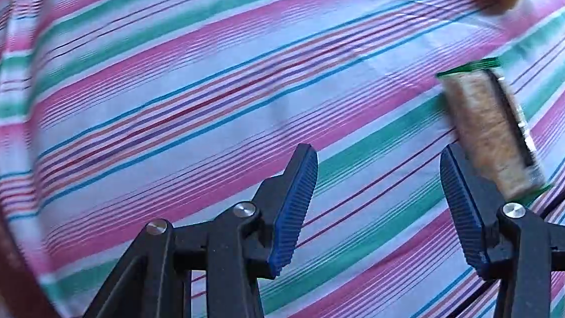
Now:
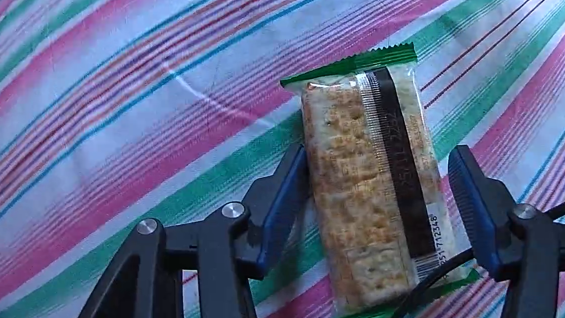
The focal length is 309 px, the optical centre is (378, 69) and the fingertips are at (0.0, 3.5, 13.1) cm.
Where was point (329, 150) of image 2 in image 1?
[475, 109]
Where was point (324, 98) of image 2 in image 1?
[468, 81]
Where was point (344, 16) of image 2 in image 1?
[465, 37]
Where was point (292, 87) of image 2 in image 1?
[442, 77]
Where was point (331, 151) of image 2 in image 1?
[476, 110]
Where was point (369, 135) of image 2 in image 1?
[493, 103]
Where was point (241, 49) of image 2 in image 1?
[409, 48]
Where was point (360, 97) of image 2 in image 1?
[484, 82]
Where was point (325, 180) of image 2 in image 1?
[475, 122]
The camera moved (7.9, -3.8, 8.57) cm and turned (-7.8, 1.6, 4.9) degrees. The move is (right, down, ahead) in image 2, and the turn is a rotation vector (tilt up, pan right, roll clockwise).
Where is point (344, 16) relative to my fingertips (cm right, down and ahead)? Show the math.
Match in image 1: (465, 37)
Lens distortion: small
Corrected for the turn = (465, 37) rotated by (7.8, -1.6, -4.9) degrees = (453, -13)
Parallax in x = 453 − 344 = 109 px
Pixels from centre = 453 − 378 = 75 px
Depth = (focal length × move right − pixels from centre × move ahead) ÷ parallax = (309 × 7.9 − 75 × 8.57) ÷ 109 = (2441.1 − 642.75) ÷ 109 = 1798.35 ÷ 109 = 16.5 cm
Right of the camera = (x − centre x) × depth ÷ focal length = (344 − 378) × 16.5 ÷ 309 = -1.8 cm
Down from the camera = (y − centre y) × depth ÷ focal length = (16 − 69) × 16.5 ÷ 309 = -2.8 cm
Offset = (right, down, depth) − fingertips = (-1.8, -2.8, 16.5) − (0.0, 3.5, 13.1) = (-1.8, -6.3, 3.4) cm
Would closing now pinch that exact spot? no
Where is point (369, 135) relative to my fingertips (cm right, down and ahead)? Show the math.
Match in image 1: (493, 103)
Lens distortion: too large to triangulate
Depth ≈ 11.5 cm
Right of the camera = (x − centre x) × depth ÷ focal length = (369 − 378) × 11.5 ÷ 309 = -0.3 cm
Down from the camera = (y − centre y) × depth ÷ focal length = (135 − 69) × 11.5 ÷ 309 = 2.5 cm
Offset = (right, down, depth) − fingertips = (-0.3, 2.5, 11.5) − (0.0, 3.5, 13.1) = (-0.3, -1.0, -1.6) cm
Would closing now pinch that exact spot? maybe
